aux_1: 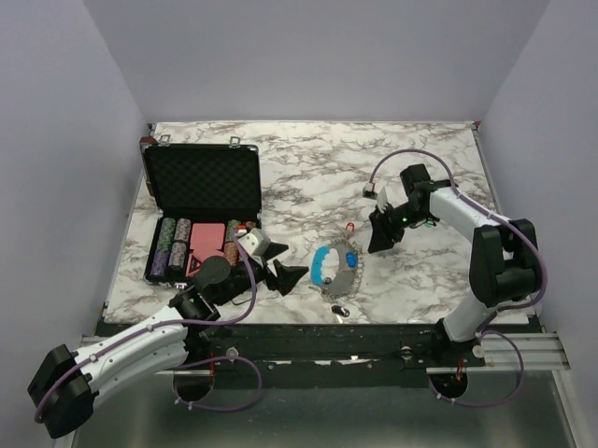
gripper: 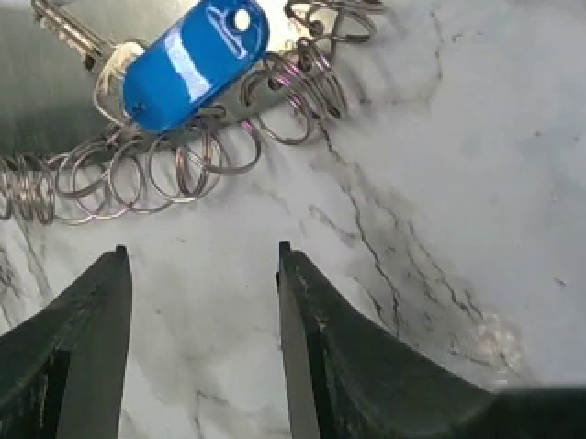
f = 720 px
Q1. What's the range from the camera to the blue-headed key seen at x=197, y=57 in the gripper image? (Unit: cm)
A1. 19.7 cm.

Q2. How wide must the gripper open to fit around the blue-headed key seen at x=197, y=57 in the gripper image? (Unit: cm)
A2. 2.3 cm.

